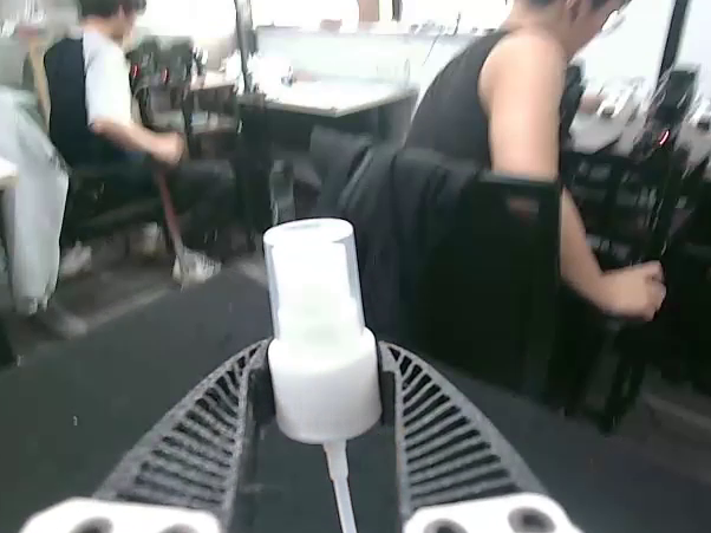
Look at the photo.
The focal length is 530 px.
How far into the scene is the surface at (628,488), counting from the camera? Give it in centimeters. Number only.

48.4

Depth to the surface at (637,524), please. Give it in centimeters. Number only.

45.3

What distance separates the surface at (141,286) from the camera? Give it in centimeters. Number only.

215.1

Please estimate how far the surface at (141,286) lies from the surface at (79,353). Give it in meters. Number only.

1.572

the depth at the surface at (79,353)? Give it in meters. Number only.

0.667

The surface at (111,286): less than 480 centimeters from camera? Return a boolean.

True

